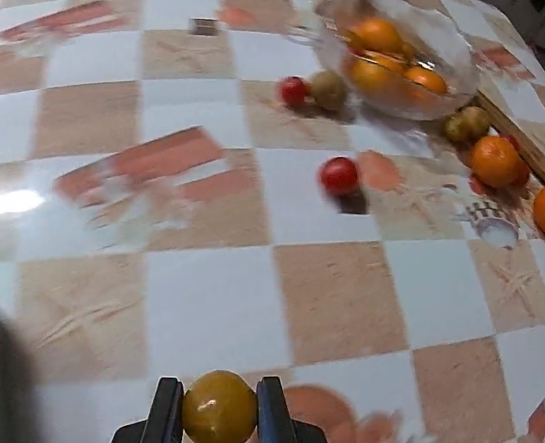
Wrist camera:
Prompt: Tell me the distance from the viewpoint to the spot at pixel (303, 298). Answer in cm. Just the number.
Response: 21.0

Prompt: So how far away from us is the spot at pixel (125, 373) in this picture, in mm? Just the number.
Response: 171

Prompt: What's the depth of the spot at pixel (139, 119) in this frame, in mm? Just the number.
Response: 245

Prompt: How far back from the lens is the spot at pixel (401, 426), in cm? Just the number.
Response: 18.7

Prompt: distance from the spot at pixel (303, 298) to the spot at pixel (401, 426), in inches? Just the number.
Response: 3.3

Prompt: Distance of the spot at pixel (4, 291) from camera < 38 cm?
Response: Yes

